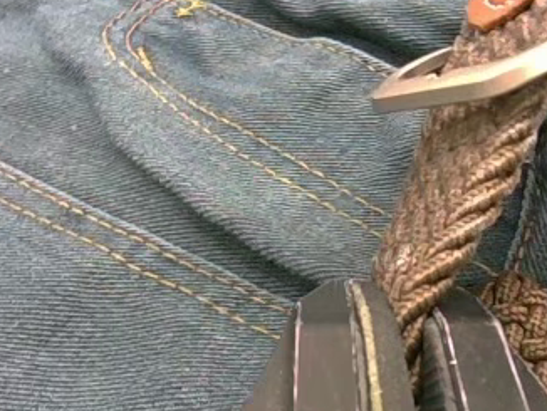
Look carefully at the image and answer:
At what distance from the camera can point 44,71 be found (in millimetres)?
186

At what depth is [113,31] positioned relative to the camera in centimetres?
19.3

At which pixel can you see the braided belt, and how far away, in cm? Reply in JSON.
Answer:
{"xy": [470, 195], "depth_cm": 7.9}

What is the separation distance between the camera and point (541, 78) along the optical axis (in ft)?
0.26

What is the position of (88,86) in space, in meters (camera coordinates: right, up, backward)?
(-0.046, 0.029, -0.177)

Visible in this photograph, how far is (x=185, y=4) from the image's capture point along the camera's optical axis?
0.20 m

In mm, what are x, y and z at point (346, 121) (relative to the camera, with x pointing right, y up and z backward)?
(16, 19, -151)

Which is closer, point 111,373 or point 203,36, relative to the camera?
point 111,373

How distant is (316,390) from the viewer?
0.07 m

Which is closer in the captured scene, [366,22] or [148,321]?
[148,321]

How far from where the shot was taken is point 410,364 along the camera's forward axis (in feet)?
0.25

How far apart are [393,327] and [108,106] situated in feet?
0.38

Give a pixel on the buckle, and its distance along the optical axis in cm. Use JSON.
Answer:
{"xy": [537, 54], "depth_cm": 7.6}

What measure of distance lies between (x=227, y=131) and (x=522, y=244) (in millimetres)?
73

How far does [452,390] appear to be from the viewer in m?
0.07

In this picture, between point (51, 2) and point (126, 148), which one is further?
point (51, 2)

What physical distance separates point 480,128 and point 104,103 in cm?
10.9

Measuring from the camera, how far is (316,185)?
138mm

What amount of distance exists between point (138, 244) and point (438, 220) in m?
0.07
